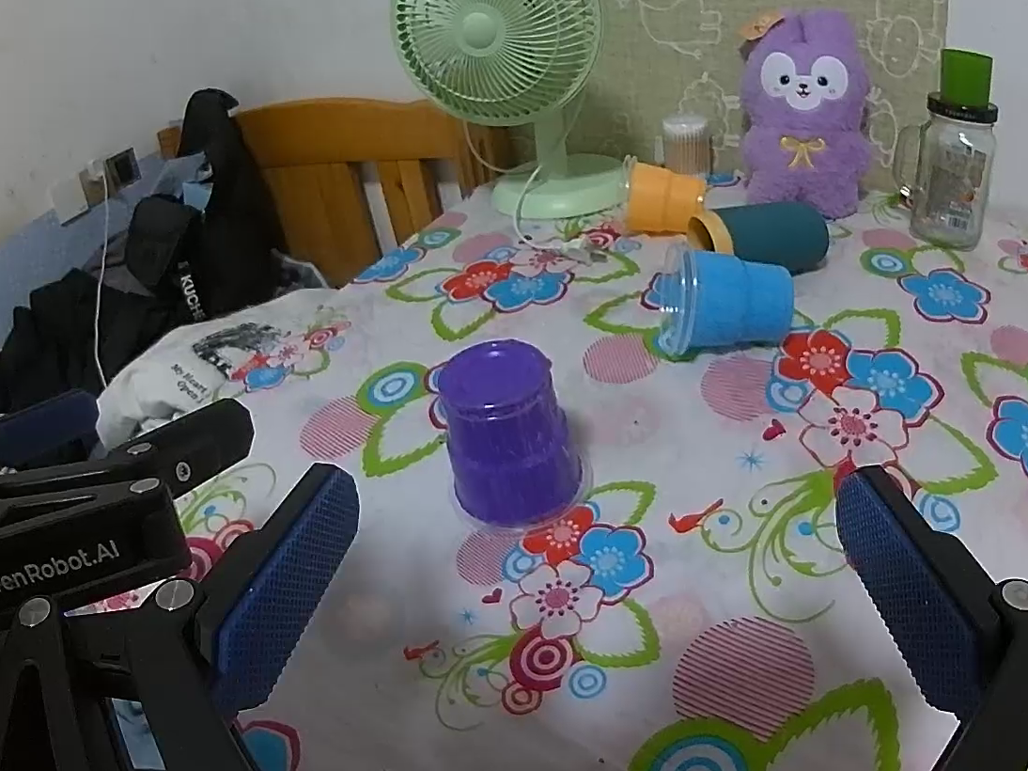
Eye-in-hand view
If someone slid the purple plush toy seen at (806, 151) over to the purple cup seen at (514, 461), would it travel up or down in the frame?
down
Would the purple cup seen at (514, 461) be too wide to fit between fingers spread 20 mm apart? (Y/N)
Y
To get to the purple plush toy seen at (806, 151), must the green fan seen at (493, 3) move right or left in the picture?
right
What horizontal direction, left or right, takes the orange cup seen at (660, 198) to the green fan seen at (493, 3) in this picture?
left
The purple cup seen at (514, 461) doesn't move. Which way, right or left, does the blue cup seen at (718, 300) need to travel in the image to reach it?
left
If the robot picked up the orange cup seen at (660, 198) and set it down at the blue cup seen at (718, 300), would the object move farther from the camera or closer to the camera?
closer
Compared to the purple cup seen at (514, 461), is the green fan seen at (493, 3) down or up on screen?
up
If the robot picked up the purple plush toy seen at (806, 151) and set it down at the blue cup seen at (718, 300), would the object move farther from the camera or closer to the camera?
closer
